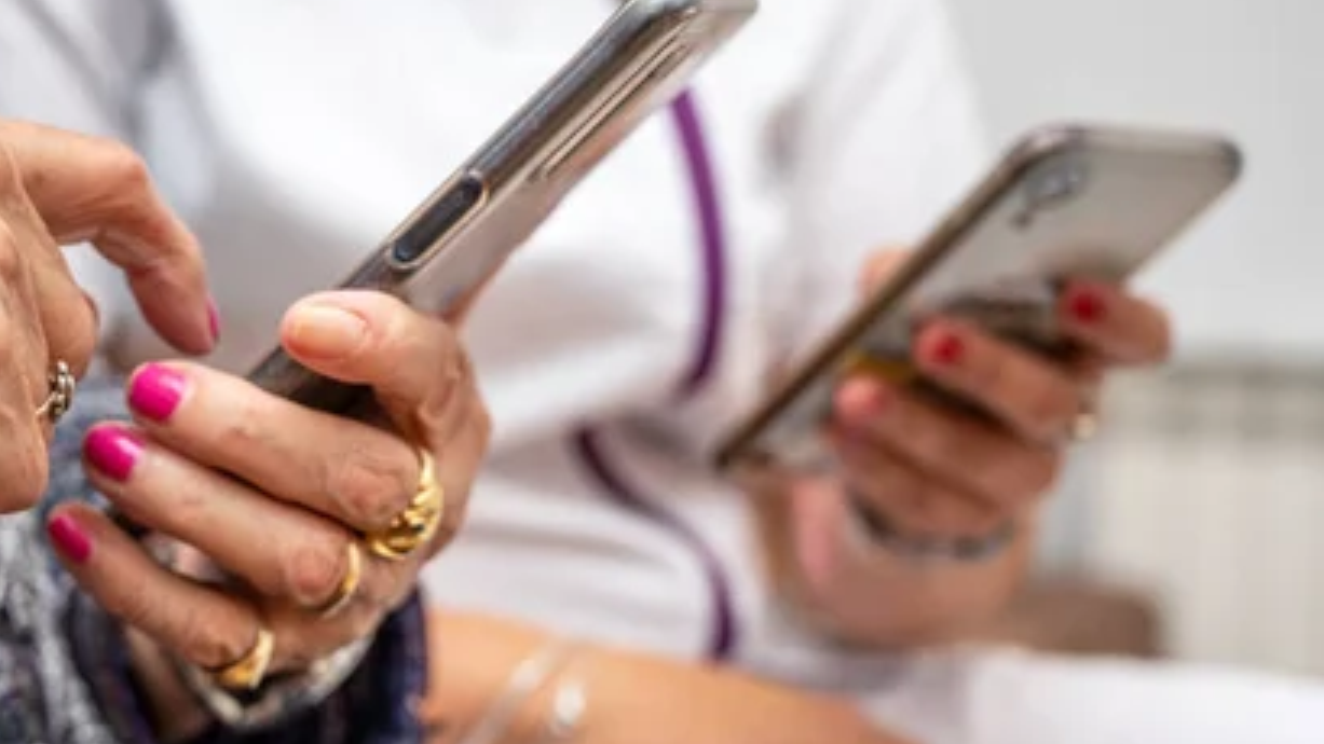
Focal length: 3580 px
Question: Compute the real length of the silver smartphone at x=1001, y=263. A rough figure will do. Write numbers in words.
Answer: Six inches.

